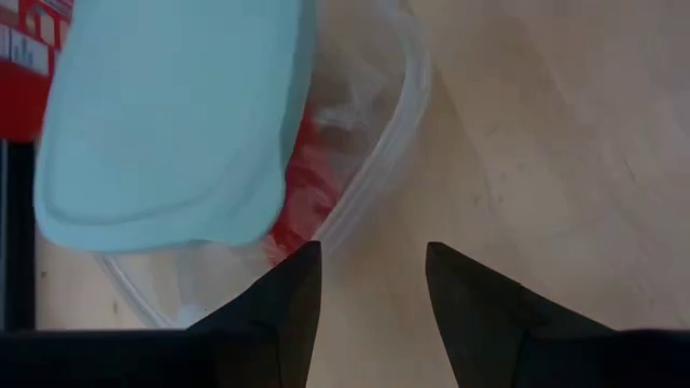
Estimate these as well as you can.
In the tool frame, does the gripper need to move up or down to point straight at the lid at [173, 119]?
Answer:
Up
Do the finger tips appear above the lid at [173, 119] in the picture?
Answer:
Nope
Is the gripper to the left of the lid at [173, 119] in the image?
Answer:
Nope
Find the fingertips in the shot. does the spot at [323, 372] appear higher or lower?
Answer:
Lower
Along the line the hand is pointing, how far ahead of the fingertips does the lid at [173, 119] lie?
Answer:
3.2 cm
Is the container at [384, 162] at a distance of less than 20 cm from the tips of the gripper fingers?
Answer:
Yep
